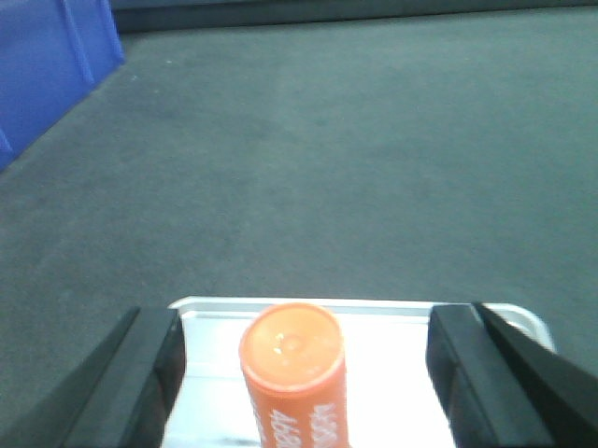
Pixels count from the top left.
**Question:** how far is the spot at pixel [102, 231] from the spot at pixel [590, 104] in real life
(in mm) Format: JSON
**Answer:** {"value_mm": 501}

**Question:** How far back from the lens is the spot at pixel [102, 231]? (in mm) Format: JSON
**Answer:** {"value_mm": 381}

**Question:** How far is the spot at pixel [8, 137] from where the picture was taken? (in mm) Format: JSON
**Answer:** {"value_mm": 490}

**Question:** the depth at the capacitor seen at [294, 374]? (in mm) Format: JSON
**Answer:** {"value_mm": 172}

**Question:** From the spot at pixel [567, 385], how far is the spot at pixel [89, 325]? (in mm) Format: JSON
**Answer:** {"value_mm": 296}

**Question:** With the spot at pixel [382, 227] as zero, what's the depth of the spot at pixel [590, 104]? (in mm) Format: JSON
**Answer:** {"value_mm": 133}

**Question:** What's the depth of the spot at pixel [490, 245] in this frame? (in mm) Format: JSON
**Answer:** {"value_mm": 337}

